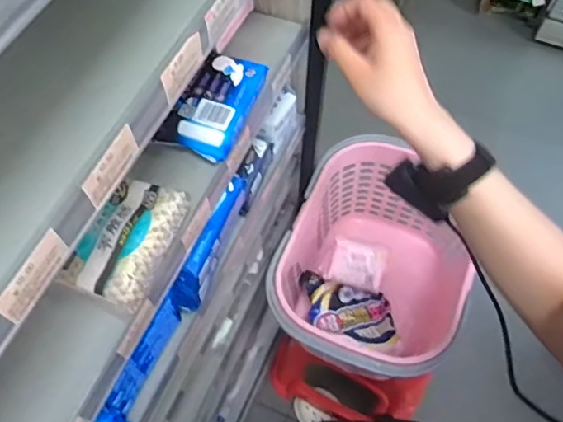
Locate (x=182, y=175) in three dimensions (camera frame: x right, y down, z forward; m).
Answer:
(-0.107, -0.039, 0.582)

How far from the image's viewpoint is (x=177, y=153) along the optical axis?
1.920 ft

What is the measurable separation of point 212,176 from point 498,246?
0.967 feet

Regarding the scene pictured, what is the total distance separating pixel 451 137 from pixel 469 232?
0.299 feet

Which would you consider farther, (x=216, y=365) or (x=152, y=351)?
(x=216, y=365)

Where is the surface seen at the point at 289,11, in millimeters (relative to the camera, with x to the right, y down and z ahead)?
(10, -256, 691)

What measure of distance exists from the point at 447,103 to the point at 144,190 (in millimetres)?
2343

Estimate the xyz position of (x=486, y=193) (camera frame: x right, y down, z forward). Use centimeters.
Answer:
(17.7, -1.5, 46.4)

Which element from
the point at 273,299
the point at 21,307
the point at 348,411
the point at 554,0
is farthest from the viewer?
the point at 554,0

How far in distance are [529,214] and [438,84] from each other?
87.74 inches

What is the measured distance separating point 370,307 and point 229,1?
2.358 feet

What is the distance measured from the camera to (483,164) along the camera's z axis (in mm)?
465

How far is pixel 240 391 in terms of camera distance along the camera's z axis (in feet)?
4.262

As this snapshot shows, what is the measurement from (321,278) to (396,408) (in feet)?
1.158

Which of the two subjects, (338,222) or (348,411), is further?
(348,411)

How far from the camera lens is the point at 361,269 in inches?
38.17

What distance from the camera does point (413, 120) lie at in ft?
1.537

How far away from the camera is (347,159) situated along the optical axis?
1.032m

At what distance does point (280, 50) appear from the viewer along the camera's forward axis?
0.704 m

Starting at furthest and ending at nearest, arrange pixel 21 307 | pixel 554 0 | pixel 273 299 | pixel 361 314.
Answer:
pixel 554 0 → pixel 361 314 → pixel 273 299 → pixel 21 307

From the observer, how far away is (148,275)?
1.664 feet

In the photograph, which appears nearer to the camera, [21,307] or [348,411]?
[21,307]

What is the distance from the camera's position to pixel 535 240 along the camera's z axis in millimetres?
460
